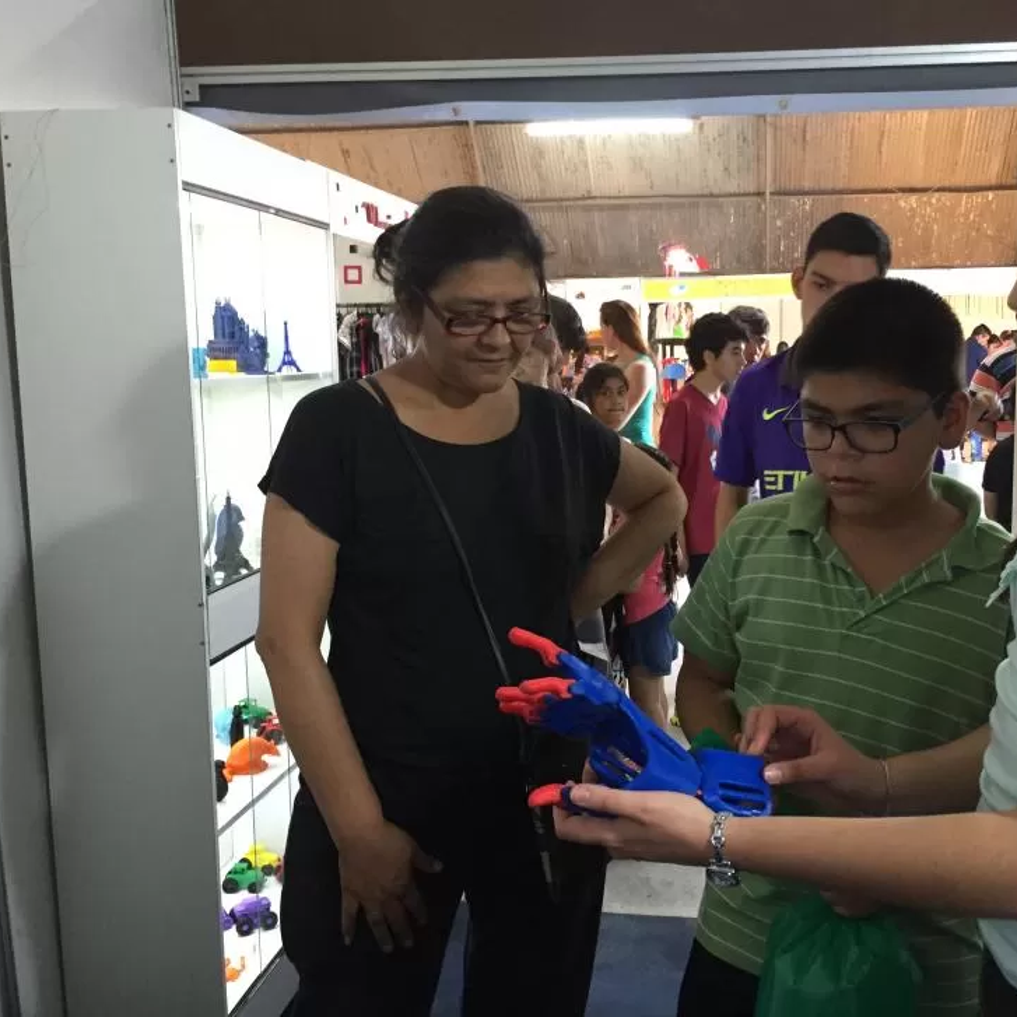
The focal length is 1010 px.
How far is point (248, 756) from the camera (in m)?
2.369
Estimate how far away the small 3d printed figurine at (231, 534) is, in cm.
214.8
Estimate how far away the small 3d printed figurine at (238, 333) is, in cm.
216.8
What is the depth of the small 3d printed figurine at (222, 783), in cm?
217.2
